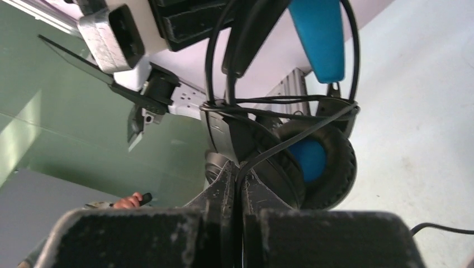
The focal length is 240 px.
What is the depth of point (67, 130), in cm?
152.5
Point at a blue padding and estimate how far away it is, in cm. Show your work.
Position in the image: (314, 13)
Edge pixels: (301, 42), (343, 37)
Apparent span = √((343 - 301)² + (42 - 37)²) = 42 px
Real span ≈ 4.0 cm
Distance = focal length × real span / apparent span = 240 × 4.0 / 42 = 22.9 cm
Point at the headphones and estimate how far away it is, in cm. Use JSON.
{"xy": [246, 139], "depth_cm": 19.7}
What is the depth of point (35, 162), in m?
1.772
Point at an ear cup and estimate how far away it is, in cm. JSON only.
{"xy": [328, 189], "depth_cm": 23.2}
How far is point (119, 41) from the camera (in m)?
0.172
